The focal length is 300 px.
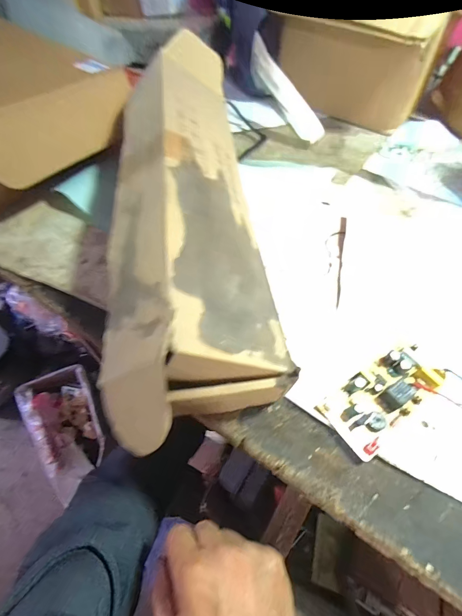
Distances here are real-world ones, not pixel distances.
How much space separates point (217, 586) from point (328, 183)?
0.427 m

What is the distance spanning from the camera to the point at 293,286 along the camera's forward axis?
306mm

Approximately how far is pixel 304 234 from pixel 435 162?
0.241 metres

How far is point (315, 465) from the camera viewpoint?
22.2cm

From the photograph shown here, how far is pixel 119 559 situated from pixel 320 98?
0.671 metres

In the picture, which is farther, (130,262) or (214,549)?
(214,549)

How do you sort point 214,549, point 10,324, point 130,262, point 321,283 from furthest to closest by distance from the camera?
point 10,324
point 321,283
point 214,549
point 130,262

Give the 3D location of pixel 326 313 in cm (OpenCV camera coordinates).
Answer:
(9.1, 0.5, 28.9)

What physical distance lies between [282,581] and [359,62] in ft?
1.986

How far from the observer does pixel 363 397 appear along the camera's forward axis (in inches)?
9.52

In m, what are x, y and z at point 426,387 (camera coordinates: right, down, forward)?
(0.161, 0.065, 0.250)

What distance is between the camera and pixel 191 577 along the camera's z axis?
22.2 cm

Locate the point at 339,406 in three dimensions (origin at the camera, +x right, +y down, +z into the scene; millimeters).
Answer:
(84, 77, 236)

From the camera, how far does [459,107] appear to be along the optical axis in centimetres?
44.1

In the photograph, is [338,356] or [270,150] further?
[270,150]

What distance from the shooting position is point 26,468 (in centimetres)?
92.1

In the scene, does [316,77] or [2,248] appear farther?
[316,77]

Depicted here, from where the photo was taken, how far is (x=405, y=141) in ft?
1.486

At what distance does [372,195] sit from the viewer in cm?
39.4

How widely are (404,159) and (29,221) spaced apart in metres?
0.499

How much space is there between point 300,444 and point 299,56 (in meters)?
0.555

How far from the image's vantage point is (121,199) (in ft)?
0.805

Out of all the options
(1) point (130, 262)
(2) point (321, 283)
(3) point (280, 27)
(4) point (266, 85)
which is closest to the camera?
(1) point (130, 262)
